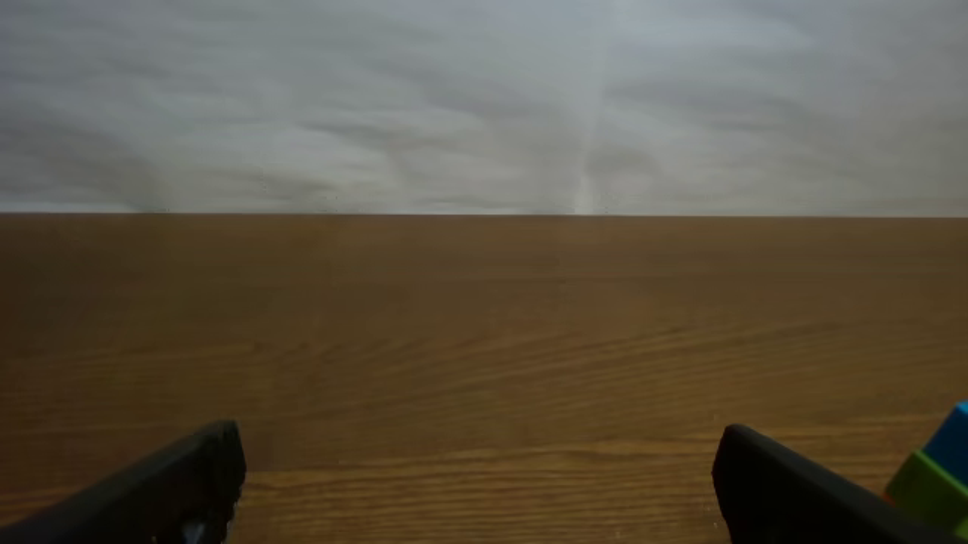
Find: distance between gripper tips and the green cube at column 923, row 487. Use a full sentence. The green cube at column 923, row 487 lies roughly 25.1 cm from the fingertips.
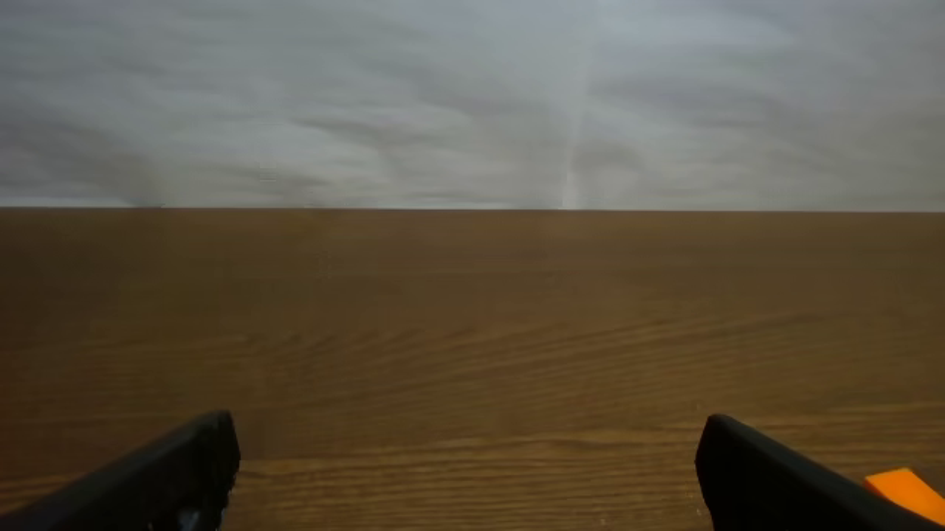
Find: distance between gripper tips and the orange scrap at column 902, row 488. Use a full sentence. The orange scrap at column 902, row 488 lies roughly 35.9 cm from the fingertips.
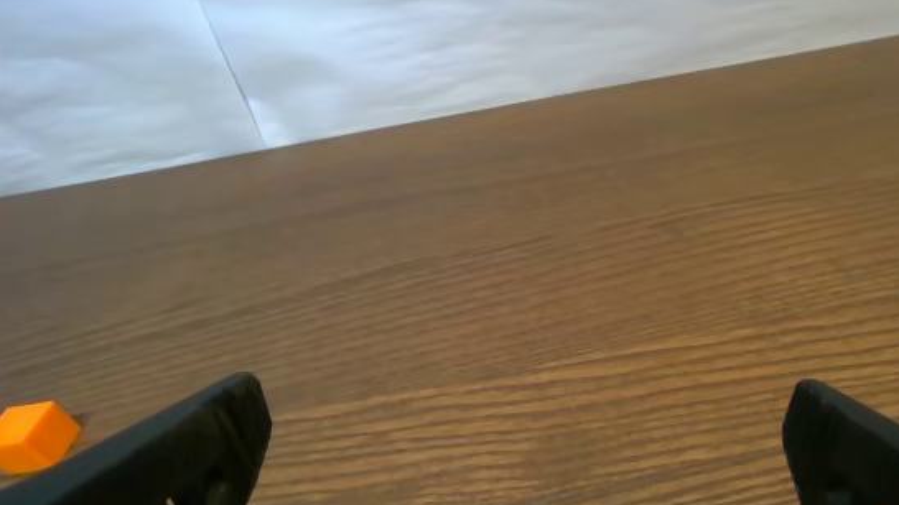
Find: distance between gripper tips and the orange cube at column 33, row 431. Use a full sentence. The orange cube at column 33, row 431 lies roughly 33.5 cm from the fingertips.
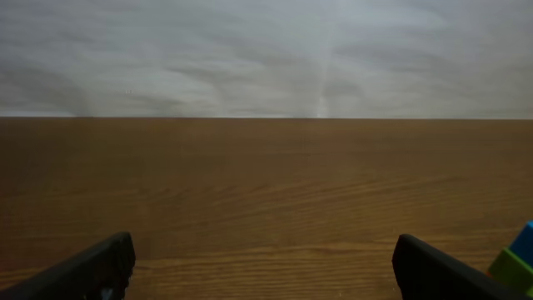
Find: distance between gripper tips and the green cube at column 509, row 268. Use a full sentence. The green cube at column 509, row 268 lies roughly 25.2 cm from the fingertips.
